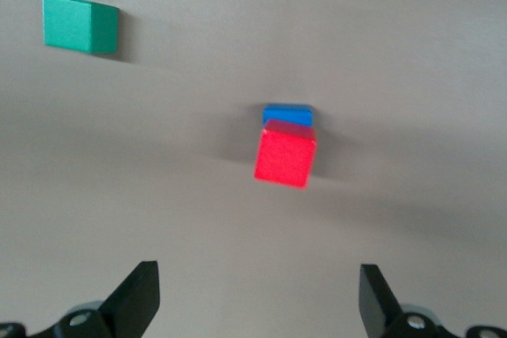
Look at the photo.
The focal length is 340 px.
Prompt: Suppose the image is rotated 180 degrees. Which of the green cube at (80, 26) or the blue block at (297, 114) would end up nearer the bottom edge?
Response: the green cube

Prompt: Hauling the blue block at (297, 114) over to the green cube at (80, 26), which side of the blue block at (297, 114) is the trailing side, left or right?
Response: right

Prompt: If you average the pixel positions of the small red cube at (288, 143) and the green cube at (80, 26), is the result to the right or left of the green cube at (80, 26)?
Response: right

